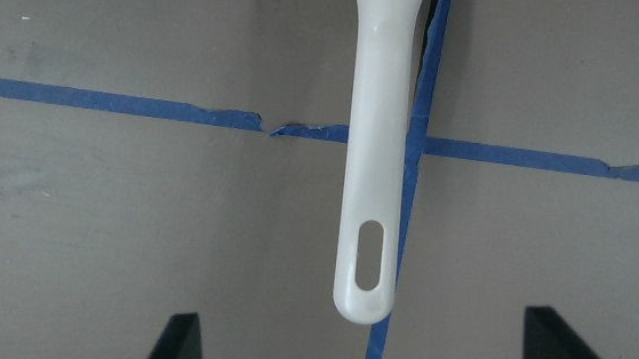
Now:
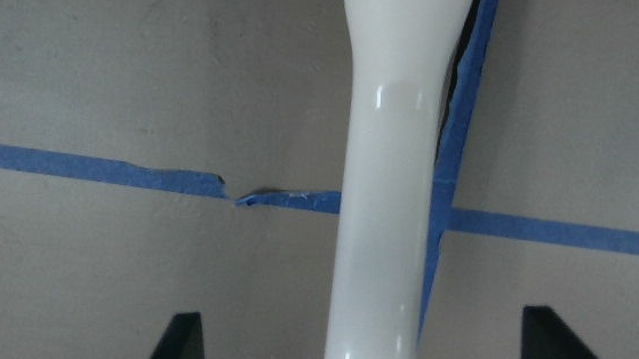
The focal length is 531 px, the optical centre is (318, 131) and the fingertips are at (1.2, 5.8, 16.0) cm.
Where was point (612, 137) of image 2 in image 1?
[537, 82]
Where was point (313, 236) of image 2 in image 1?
[326, 159]
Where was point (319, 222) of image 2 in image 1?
[330, 148]
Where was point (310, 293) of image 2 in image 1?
[323, 205]
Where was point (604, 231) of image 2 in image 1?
[536, 153]
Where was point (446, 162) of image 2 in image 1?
[421, 102]
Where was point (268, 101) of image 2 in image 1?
[294, 57]
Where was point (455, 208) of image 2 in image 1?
[428, 137]
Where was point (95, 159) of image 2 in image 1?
[168, 102]
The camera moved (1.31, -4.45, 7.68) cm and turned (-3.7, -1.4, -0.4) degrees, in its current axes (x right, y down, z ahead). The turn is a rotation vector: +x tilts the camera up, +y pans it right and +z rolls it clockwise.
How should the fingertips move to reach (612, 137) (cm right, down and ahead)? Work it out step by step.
Same point in image 1: (537, 82)
Lens distortion: small
Without the rotation = (537, 82) rotated by (3.7, 1.4, 0.4) degrees = (555, 48)
Disparity in y = 48 - 137 = -89 px
Pixels from centre = 48 - 131 = -83 px
Depth = (focal length × move down - pixels from centre × move ahead) / disparity = (531 × (-4.45) - (-83) × 7.68) / (-89) = (-2362.95 - (-637.44)) / (-89) = -1725.51 / (-89) = 19.4 cm
Right of the camera = (x - centre x) × depth / focal length = (612 - 318) × 19.4 / 531 = 10.7 cm
Down from the camera = (y - centre y) × depth / focal length = (137 - 131) × 19.4 / 531 = 0.2 cm
Offset = (right, down, depth) - fingertips = (10.7, 0.2, 19.4) - (1.2, 5.8, 16.0) = (9.5, -5.6, 3.4) cm
Between the fingers? no
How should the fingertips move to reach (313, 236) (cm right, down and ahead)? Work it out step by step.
Same point in image 1: (326, 159)
Lens distortion: small
Without the rotation = (326, 159) rotated by (3.7, 1.4, 0.4) degrees = (339, 125)
Disparity in y = 125 - 236 = -111 px
Pixels from centre = 125 - 131 = -6 px
Depth = (focal length × move down - pixels from centre × move ahead) / disparity = (531 × (-4.45) - (-6) × 7.68) / (-111) = (-2362.95 - (-46.08)) / (-111) = -2316.87 / (-111) = 20.9 cm
Right of the camera = (x - centre x) × depth / focal length = (313 - 318) × 20.9 / 531 = -0.2 cm
Down from the camera = (y - centre y) × depth / focal length = (236 - 131) × 20.9 / 531 = 4.1 cm
Offset = (right, down, depth) - fingertips = (-0.2, 4.1, 20.9) - (1.2, 5.8, 16.0) = (-1.4, -1.7, 4.9) cm
Between the fingers? no
